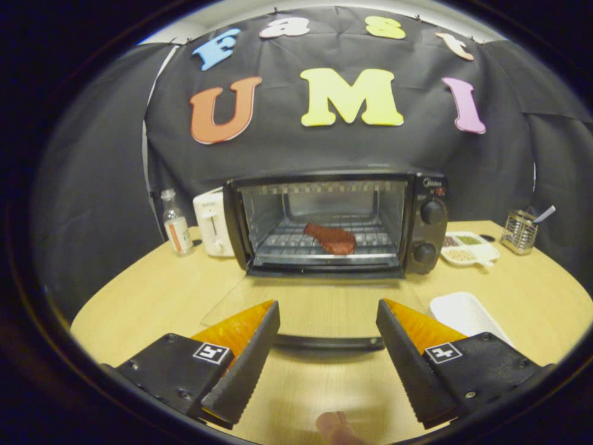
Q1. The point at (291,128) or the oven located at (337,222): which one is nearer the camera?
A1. the oven located at (337,222)

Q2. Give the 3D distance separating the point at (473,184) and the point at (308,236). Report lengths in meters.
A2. 0.697m

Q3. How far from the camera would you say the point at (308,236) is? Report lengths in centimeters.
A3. 39.3cm

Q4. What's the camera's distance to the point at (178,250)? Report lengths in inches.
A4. 18.2in

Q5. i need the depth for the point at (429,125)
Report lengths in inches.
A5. 19.8in

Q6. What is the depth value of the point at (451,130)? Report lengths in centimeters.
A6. 48.1cm

